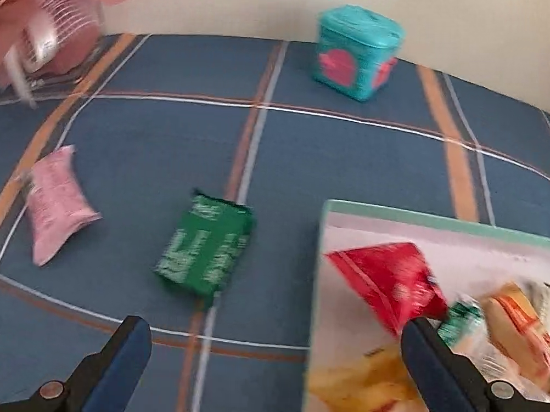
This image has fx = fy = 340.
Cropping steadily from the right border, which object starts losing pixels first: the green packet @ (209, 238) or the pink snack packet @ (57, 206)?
the green packet

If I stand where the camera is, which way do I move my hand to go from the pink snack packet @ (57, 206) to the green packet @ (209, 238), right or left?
right

